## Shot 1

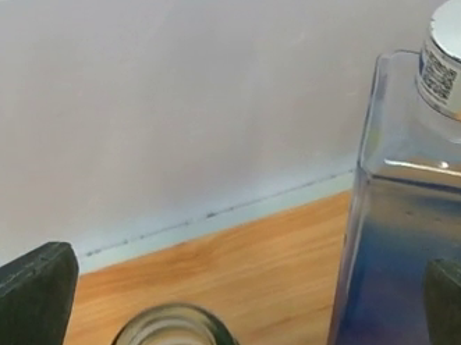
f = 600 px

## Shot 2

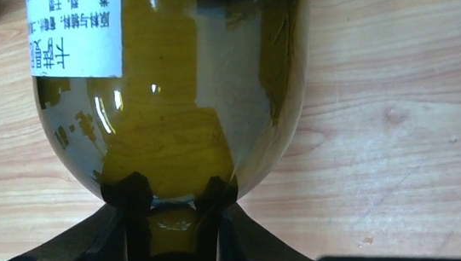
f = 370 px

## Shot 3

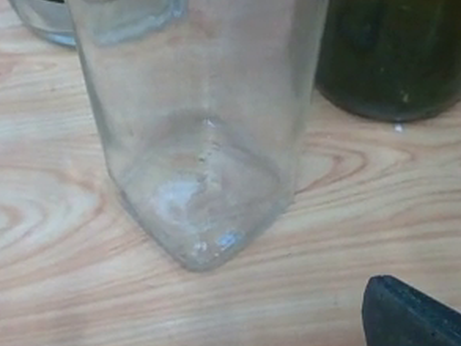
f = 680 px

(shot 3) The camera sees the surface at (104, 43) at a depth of 17.0 cm.
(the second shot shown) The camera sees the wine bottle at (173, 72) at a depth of 8.8 cm.
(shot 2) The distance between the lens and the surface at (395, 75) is 16.8 cm.
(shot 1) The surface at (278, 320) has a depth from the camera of 44.5 cm.
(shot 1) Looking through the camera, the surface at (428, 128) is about 18.4 cm away.
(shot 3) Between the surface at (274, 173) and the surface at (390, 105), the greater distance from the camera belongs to the surface at (390, 105).
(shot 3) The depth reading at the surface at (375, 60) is 24.3 cm.
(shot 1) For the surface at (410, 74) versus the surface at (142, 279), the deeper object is the surface at (142, 279).
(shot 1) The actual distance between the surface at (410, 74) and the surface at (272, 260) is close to 29.8 cm.
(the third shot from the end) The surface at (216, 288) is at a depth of 46.5 cm.
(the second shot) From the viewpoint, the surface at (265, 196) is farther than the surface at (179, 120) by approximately 9.8 cm.
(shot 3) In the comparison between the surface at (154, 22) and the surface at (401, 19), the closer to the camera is the surface at (154, 22).
